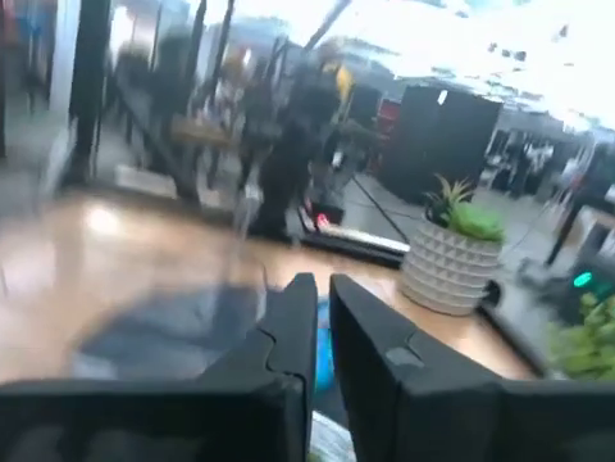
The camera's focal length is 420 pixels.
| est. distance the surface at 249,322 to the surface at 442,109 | 4.65 m |
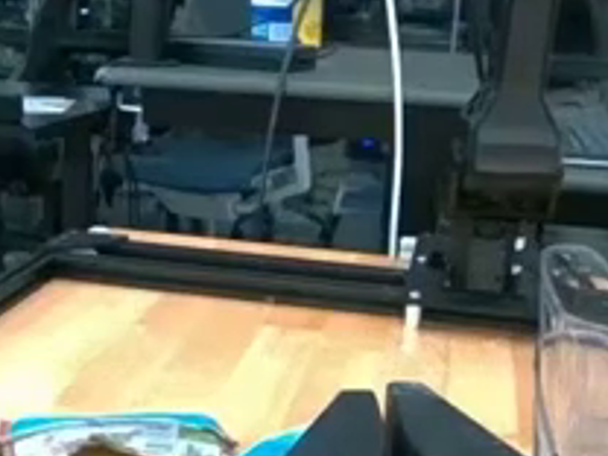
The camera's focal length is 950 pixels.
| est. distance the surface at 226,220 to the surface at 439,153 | 1.41 m |
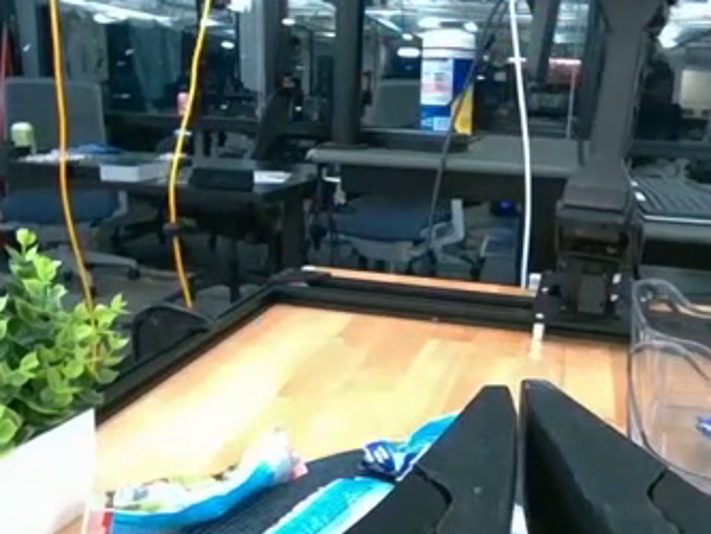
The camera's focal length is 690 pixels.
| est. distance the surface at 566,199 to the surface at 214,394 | 0.40 m |
